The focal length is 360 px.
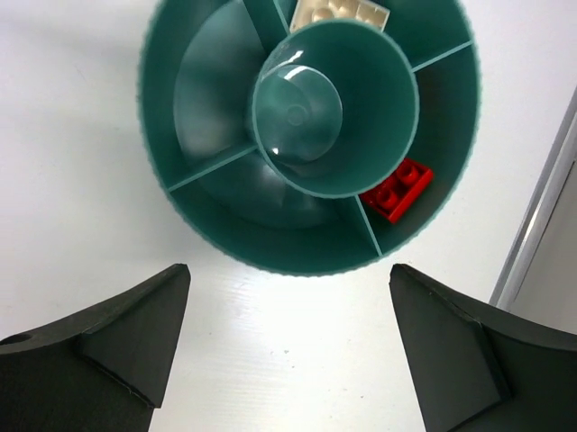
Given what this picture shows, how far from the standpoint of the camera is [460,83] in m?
0.168

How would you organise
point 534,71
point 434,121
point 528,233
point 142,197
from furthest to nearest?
point 528,233, point 534,71, point 142,197, point 434,121

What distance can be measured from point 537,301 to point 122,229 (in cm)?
37.8

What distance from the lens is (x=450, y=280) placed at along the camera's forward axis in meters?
0.295

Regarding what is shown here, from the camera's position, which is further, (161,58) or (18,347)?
(161,58)

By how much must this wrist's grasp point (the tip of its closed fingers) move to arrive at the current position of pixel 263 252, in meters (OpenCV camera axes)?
(-0.013, -0.005, 0.031)

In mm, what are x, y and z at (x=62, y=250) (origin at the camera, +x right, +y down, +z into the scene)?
(-157, 20, 237)

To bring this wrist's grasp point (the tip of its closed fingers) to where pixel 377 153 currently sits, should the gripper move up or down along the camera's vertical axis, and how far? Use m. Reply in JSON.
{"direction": "up", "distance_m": 0.051}

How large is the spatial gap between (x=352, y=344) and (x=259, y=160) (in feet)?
0.572

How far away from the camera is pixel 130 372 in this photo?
9.5cm

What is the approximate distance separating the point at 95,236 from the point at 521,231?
33.0 cm

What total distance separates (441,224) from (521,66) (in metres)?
0.128

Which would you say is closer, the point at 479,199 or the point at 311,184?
the point at 311,184

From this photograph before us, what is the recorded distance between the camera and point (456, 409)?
3.59 inches

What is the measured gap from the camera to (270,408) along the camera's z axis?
0.983ft

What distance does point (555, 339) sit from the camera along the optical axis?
0.230 feet

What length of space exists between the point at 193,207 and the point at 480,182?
22.2 cm

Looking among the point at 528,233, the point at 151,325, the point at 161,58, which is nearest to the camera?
the point at 151,325

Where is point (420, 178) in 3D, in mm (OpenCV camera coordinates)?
(62, -21, 174)

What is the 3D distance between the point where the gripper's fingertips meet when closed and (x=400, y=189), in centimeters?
7.4

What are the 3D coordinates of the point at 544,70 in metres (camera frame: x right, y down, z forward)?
(0.184, -0.111, 0.260)

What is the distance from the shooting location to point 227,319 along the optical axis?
27.1cm

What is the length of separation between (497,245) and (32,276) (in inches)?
13.85

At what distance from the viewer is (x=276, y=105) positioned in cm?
21.0

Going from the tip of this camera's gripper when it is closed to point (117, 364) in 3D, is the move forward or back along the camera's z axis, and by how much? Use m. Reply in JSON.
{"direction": "back", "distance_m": 0.061}

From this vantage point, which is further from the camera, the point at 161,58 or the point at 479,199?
the point at 479,199

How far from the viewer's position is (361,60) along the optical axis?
0.498 ft
